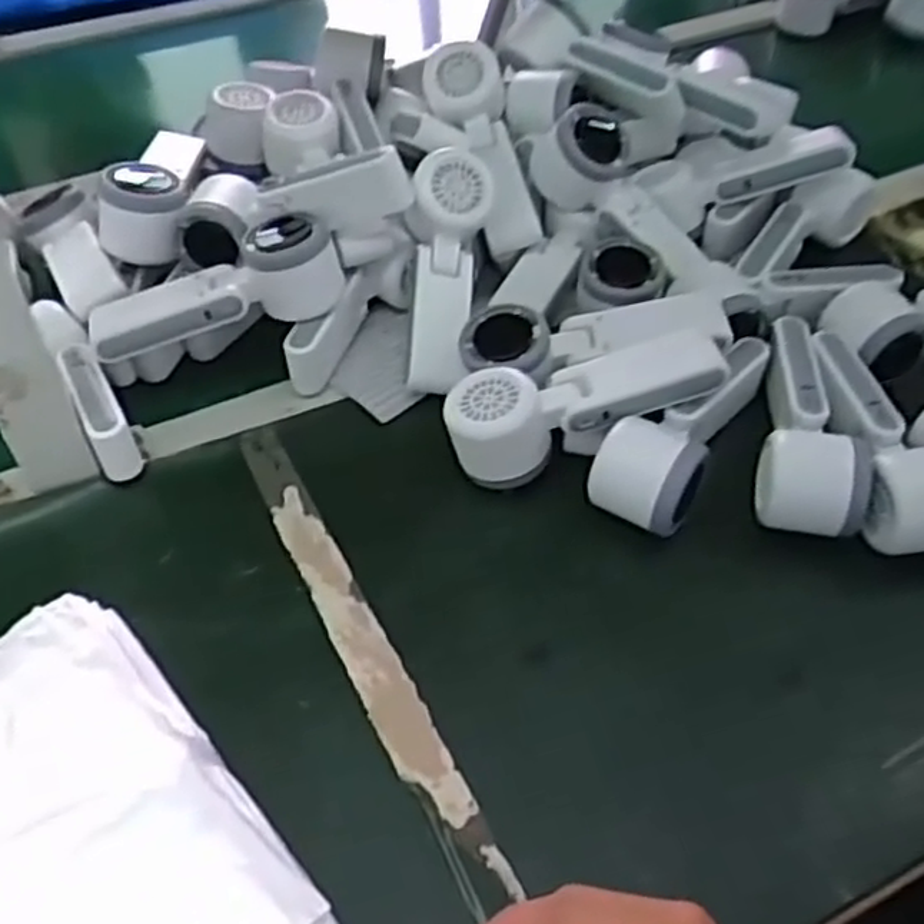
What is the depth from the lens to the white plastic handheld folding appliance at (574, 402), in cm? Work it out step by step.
Edge pixels: (457, 459), (711, 337)
Actual span parallel to the image plane ≈ 17.2 cm
Span in the image = √((711 - 457)² + (459 - 337)²) = 282 px
Focal length ≈ 940 px
Depth = focal length × actual span / span in the image = 940 × 17.2 / 282 = 57.3 cm
